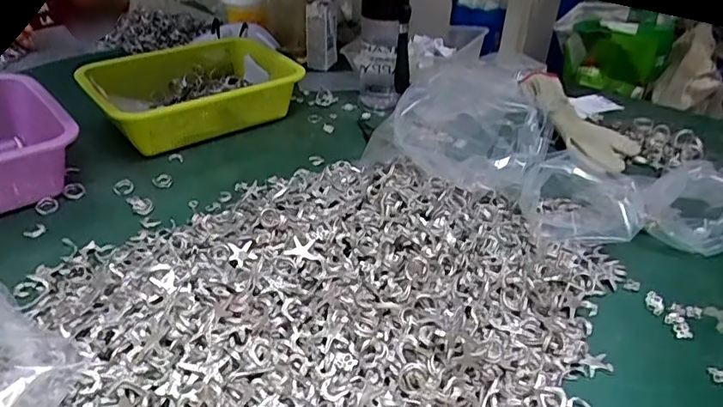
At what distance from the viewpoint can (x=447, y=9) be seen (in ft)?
8.454

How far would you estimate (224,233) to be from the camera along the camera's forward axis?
0.511 metres

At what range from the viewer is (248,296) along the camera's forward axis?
429mm

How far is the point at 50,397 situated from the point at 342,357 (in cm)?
19.7

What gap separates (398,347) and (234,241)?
0.190 metres

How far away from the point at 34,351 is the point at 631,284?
502mm

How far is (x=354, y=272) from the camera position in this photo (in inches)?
18.19

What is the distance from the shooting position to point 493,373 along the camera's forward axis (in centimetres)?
40.7

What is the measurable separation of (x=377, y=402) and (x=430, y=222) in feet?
0.602

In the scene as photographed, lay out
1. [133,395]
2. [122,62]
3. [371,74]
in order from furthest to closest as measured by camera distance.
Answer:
[371,74], [122,62], [133,395]

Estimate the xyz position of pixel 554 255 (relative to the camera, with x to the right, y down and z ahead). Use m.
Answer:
(0.181, 0.049, 0.511)

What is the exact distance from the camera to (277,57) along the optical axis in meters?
0.787

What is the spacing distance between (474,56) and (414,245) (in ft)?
1.824

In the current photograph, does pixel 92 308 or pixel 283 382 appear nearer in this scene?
pixel 283 382

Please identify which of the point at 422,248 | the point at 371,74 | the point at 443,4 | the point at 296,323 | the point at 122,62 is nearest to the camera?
the point at 296,323

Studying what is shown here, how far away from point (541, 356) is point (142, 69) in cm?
63.9

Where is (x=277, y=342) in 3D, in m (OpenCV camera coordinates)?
(-0.063, 0.105, 0.412)

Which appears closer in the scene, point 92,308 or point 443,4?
point 92,308

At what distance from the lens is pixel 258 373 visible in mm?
388

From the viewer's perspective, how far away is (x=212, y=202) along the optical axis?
1.996 ft

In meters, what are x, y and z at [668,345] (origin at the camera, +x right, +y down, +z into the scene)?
(0.260, 0.120, 0.460)

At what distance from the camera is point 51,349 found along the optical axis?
386 mm

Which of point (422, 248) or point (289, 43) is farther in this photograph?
point (289, 43)
